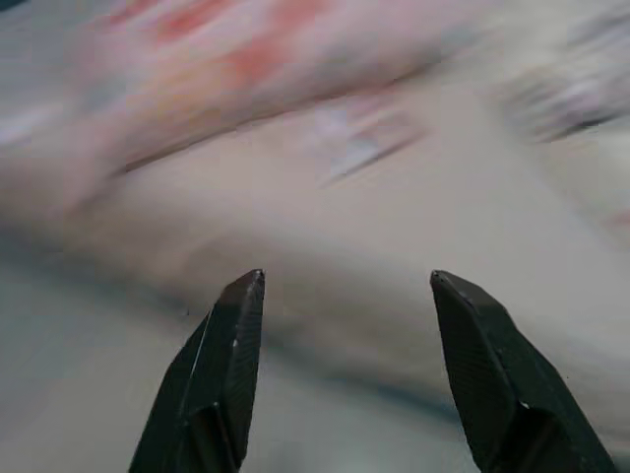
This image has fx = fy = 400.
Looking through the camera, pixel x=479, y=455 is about 79 mm away.
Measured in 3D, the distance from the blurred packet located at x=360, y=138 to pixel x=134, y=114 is 331 mm.
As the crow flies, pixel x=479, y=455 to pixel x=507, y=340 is 24 mm.
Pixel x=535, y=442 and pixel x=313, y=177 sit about 510 mm from each other.
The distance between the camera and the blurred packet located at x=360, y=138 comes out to 640 mm.
